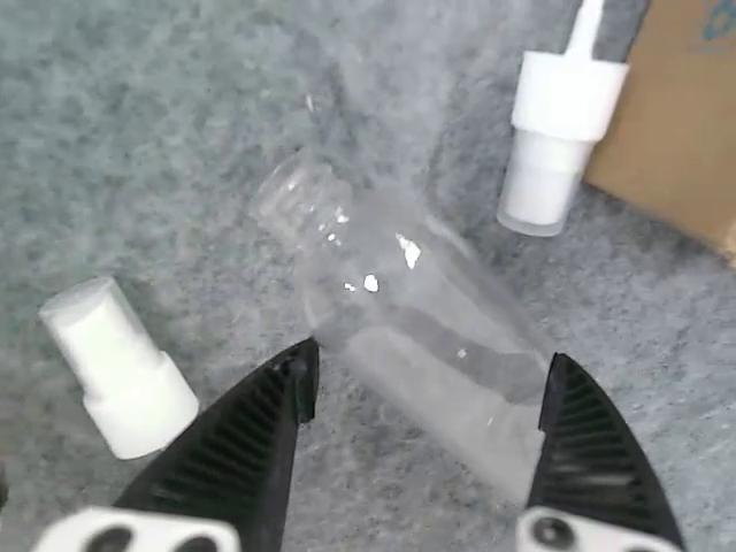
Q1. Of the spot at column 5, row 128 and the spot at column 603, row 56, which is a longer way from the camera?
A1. spot at column 603, row 56

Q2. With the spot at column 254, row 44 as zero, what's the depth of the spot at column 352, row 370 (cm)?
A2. 4.4

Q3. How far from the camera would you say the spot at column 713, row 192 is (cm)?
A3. 11.3

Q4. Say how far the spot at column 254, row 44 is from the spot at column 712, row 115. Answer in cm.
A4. 10.7

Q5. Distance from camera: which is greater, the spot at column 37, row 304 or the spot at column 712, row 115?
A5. spot at column 37, row 304

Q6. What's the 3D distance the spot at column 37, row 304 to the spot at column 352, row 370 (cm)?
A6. 9.1

